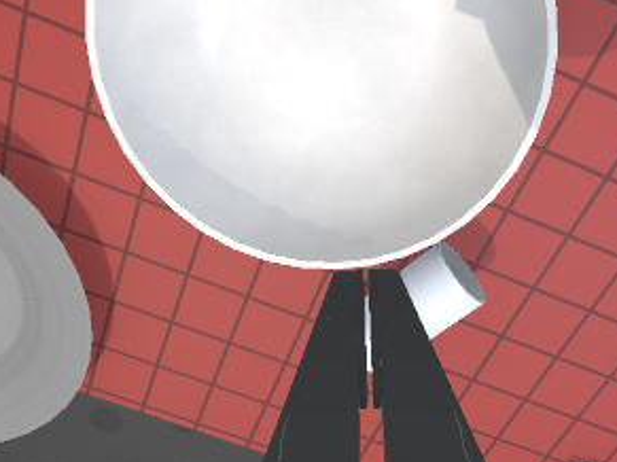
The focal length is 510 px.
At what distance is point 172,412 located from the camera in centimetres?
31.4

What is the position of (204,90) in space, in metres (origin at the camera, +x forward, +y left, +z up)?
(0.211, 0.042, 0.058)

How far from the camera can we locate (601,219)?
0.728 ft

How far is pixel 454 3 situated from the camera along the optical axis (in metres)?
0.181

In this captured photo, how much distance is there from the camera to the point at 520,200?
0.733 feet

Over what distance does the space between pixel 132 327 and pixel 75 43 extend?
14.7 cm

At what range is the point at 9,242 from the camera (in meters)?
0.262

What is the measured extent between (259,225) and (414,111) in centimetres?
8.0

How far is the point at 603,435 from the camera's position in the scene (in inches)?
11.04

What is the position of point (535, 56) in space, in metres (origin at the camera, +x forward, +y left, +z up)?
(0.163, -0.078, 0.060)

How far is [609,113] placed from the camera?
0.655ft

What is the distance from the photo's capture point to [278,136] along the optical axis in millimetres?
221
